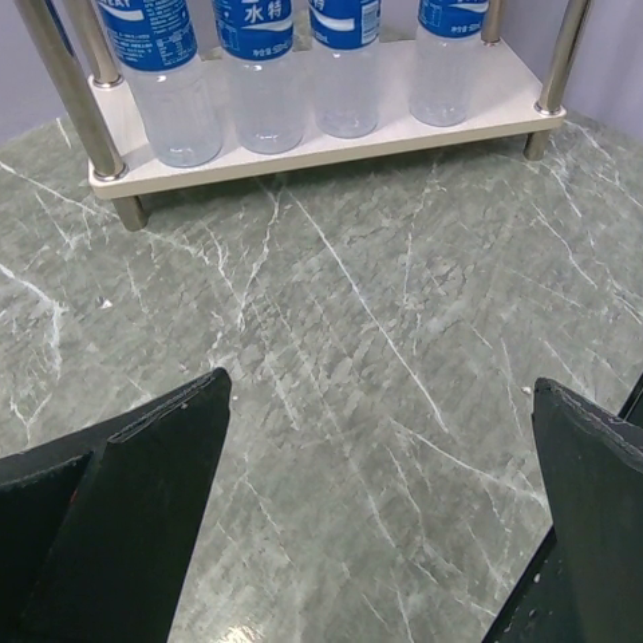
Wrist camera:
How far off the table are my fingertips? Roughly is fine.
26 cm
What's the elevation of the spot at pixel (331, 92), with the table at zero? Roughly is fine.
11 cm
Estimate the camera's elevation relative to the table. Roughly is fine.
39 cm
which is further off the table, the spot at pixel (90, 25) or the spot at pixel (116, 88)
the spot at pixel (90, 25)
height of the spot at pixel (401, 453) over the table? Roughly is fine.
0 cm
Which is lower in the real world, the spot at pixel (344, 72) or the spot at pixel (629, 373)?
the spot at pixel (629, 373)
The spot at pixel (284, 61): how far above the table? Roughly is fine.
15 cm
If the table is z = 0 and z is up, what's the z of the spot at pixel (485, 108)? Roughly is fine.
6 cm
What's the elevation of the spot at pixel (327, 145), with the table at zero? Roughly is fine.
6 cm
